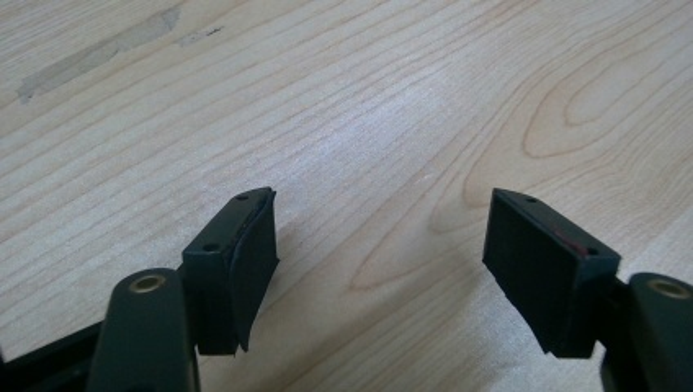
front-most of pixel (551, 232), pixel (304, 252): pixel (551, 232)
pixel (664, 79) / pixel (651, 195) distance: 51 mm
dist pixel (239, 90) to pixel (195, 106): 16 mm
